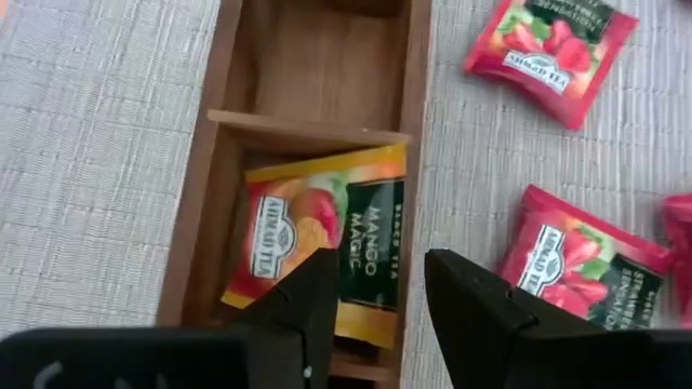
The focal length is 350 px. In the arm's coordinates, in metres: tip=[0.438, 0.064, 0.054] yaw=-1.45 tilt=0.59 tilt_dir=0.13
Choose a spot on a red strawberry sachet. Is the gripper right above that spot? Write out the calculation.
Red strawberry sachet: at (580, 264)
Where the gripper would land: (381, 257)
Error right in the image ≈ 0.092 m
Error up in the image ≈ -0.001 m
Image right, in the arm's axes = (cos(yaw), sin(yaw)) = (cos(-1.45), sin(-1.45)) = (0.121, -0.993)
Image up, in the arm's axes = (-sin(yaw), cos(yaw)) = (0.993, 0.121)
Move = error right · image right + error up · image up = 0.092 · (0.121, -0.993) + (-0.001) · (0.993, 0.121) = (0.010, -0.091) m
Goal = tip + move = (0.438, 0.064) + (0.010, -0.091) = (0.448, -0.027) m
Distance to move = √(0.010² + (-0.091)²) = 0.092 m
Lined up (within 0.02 m)? 0.092 ≥ 0.02, so no
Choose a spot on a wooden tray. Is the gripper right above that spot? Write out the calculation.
Wooden tray: at (314, 93)
Where the gripper would land: (381, 257)
Error right in the image ≈ -0.029 m
Error up in the image ≈ 0.080 m
Image right, in the arm's axes = (cos(yaw), sin(yaw)) = (cos(-1.45), sin(-1.45)) = (0.121, -0.993)
Image up, in the arm's axes = (-sin(yaw), cos(yaw)) = (0.993, 0.121)
Move = error right · image right + error up · image up = -0.029 · (0.121, -0.993) + 0.080 · (0.993, 0.121) = (0.076, 0.038) m
Goal = tip + move = (0.438, 0.064) + (0.076, 0.038) = (0.514, 0.102) m
Distance to move = √(0.076² + 0.038²) = 0.085 m
Lined up (within 0.02 m)? 0.085 ≥ 0.02, so no
